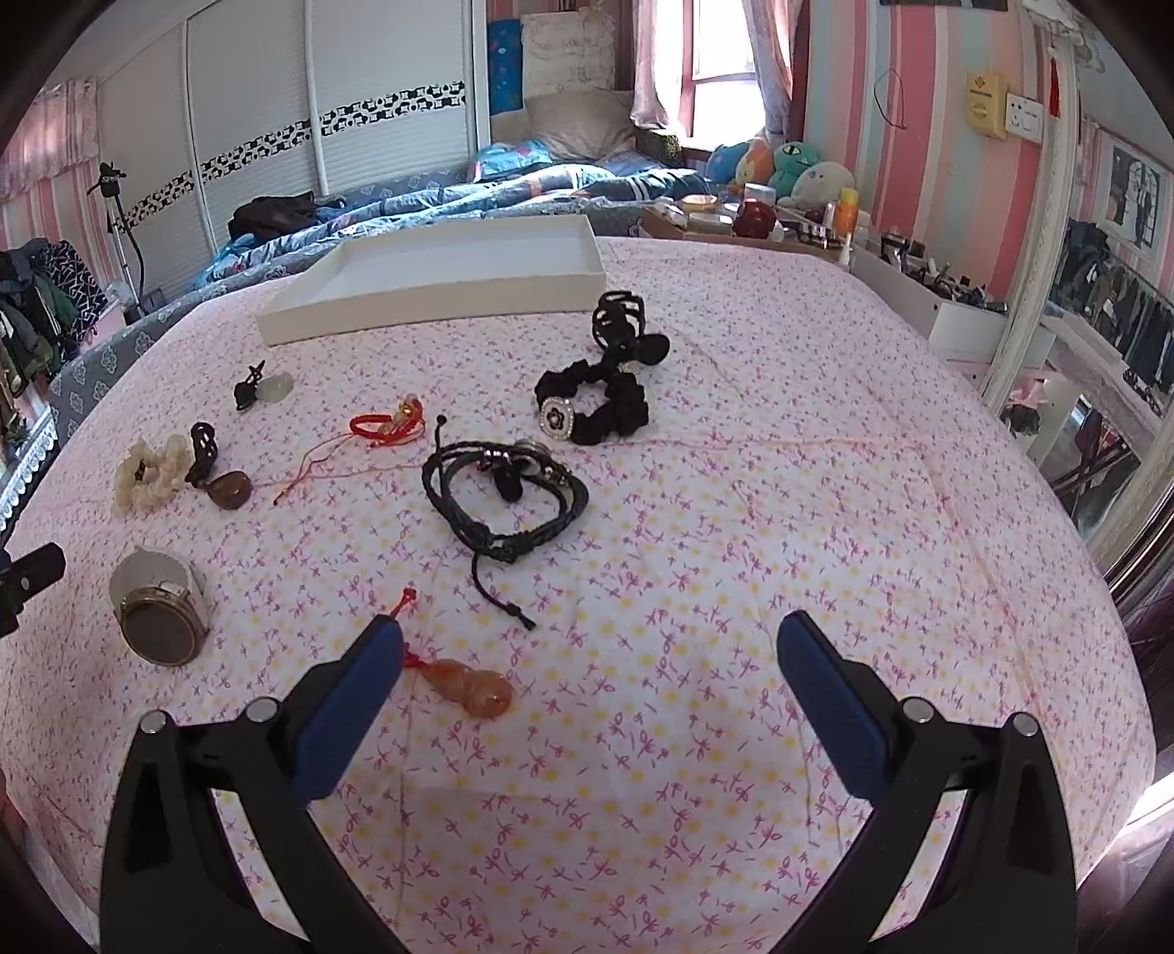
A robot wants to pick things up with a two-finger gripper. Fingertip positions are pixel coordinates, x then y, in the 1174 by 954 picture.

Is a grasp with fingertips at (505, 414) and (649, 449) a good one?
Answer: No

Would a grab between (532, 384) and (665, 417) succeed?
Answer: Yes

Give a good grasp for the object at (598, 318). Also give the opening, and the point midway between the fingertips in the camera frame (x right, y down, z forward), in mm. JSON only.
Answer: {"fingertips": [[554, 365], [671, 403]], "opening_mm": 81, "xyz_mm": [13, -60, 270]}

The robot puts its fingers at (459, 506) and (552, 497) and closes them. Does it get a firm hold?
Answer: No

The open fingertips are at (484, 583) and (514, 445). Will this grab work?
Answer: Yes

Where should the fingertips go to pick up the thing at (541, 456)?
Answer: [[412, 522], [604, 484]]

